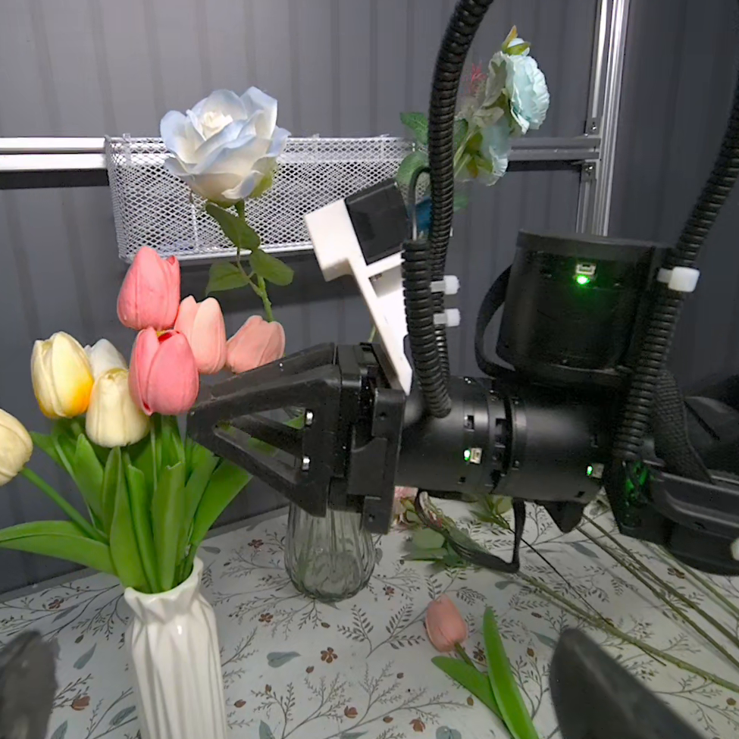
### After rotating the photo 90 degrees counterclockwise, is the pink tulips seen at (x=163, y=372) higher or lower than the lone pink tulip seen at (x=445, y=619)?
lower

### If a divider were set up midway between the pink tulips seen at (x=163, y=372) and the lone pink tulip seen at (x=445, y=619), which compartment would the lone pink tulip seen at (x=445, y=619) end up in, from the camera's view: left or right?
right

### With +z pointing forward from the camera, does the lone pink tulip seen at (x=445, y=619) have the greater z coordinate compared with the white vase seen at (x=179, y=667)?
yes

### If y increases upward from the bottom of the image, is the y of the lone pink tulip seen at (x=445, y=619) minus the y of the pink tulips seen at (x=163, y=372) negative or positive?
negative

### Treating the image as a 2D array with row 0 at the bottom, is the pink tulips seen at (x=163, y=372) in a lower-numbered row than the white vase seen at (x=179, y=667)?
no

